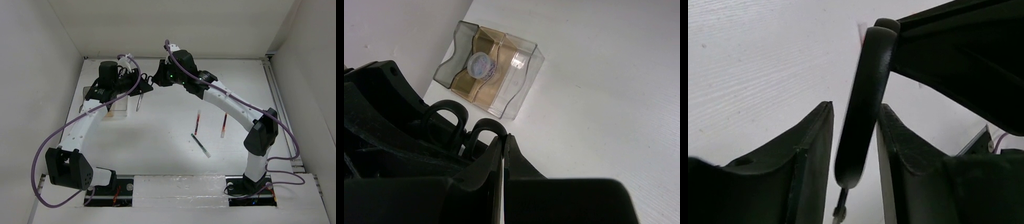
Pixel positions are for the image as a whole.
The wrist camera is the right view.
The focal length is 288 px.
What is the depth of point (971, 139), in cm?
66.9
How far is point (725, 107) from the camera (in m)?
0.33
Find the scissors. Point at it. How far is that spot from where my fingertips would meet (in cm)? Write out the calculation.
Where the fingertips would meet: pixel (853, 107), depth ≈ 14.9 cm
Scissors: pixel (862, 109), depth ≈ 10.8 cm
Forward = object depth − fingertip depth = 10.8 − 14.9 = -4.1 cm
Right of the fingertips ≈ 0.5 cm
Down from the fingertips ≈ -0.4 cm
Distance = √(forward² + right² + down²) = √((-4.1)² + 0.5² + (-0.4)²) = 4.1 cm
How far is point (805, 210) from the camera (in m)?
0.08
